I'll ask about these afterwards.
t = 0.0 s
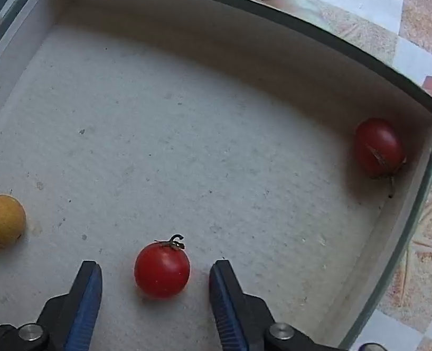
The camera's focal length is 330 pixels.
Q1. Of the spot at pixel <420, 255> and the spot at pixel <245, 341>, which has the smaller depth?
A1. The spot at pixel <245, 341>

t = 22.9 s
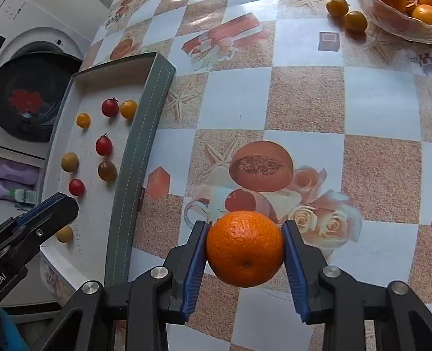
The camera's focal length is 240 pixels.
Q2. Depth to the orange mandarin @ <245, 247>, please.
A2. About 9.3 cm

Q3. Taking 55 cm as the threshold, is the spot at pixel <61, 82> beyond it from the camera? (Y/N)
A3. Y

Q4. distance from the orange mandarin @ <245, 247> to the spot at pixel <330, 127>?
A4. About 12.6 cm

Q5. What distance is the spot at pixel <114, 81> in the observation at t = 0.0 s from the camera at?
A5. About 15.3 cm

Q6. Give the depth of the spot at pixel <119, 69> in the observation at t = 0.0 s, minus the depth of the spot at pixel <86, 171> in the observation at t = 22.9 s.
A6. -13.7 cm

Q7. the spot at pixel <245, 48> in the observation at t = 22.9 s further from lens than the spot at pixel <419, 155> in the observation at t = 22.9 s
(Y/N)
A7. Y

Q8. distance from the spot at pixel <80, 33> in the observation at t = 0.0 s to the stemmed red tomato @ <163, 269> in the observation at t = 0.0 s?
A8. About 13.9 cm

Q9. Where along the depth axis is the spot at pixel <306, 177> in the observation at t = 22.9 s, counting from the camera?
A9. About 17.0 cm

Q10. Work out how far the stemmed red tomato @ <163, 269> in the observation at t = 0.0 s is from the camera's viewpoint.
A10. About 11.4 cm

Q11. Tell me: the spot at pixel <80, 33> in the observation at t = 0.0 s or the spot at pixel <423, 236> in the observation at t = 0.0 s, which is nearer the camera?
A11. The spot at pixel <423, 236> in the observation at t = 0.0 s

